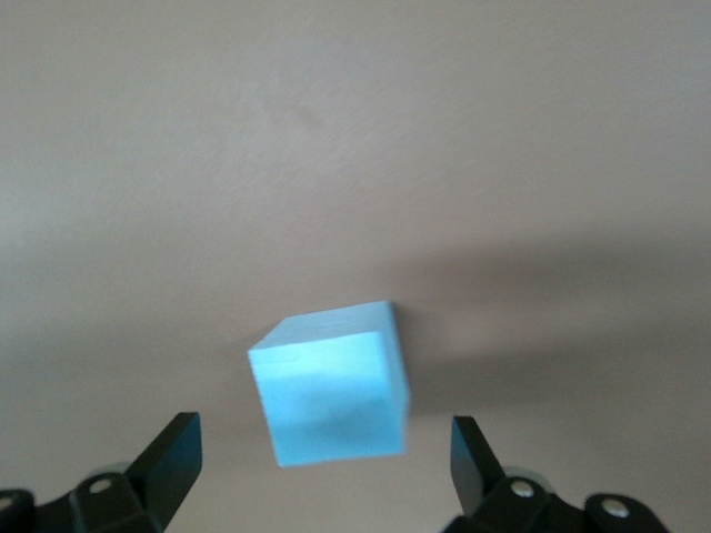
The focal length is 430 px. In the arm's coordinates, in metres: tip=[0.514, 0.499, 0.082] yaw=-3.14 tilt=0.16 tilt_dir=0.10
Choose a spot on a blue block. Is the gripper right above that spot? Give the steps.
Blue block: pixel (327, 366)
Going straight down, the gripper lands at: (342, 397)
Offset right in the picture: about -0.007 m
Offset up in the picture: about 0.013 m
Picture right, in the arm's axes = (cos(yaw), sin(yaw)) = (cos(-3.14), sin(-3.14)) = (-1.000, -0.002)
Picture up, in the arm's axes = (-sin(yaw), cos(yaw)) = (0.002, -1.000)
Move = offset right * picture right + offset up * picture up = -0.007 * (-1.000, -0.002) + 0.013 * (0.002, -1.000) = (0.007, -0.013) m
Target = tip + move = (0.514, 0.499) + (0.007, -0.013) = (0.521, 0.486) m
Length of the move = sqrt(0.007^2 + (-0.013)^2) = 0.015 m
Lined up (within 0.02 m)? 0.015 < 0.02, so yes
